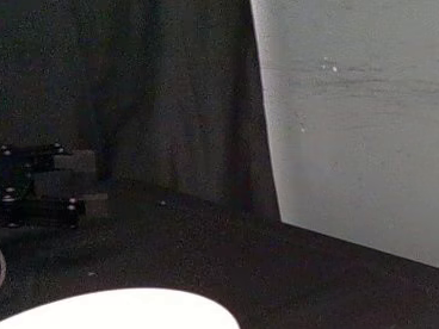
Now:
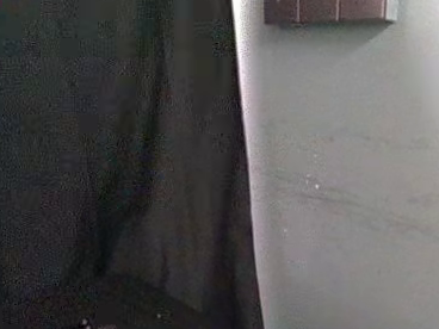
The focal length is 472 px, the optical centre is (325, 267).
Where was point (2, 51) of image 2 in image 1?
out of view
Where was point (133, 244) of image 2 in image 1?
[138, 148]
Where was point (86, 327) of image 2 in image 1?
[59, 149]
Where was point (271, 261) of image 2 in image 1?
[289, 170]
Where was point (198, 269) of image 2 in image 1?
[211, 178]
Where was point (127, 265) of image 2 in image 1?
[133, 171]
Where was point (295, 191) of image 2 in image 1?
[311, 80]
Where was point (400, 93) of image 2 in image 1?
out of view
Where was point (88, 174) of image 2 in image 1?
[84, 62]
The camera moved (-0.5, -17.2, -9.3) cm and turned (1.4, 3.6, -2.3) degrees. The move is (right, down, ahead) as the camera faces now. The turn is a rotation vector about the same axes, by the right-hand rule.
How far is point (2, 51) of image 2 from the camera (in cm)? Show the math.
Match in image 1: out of view, so can't triangulate
Depth by eye ≈ 71.7 cm
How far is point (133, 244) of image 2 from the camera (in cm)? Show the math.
Match in image 1: (138, 148)
Lens distortion: small
Without the rotation = (138, 148) rotated by (-1.4, -3.6, 2.3) degrees = (109, 149)
Shift in y = 149 - 244 = -95 px
Pixels from centre = 149 - 267 = -118 px
Depth = (focal length * move down - pixels from centre * move ahead) / shift = (472 * (-17.2) - (-118) * (-9.3)) / (-95) = (-8118.4 - 1097.4) / (-95) = -9215.8 / (-95) = 97.0 cm
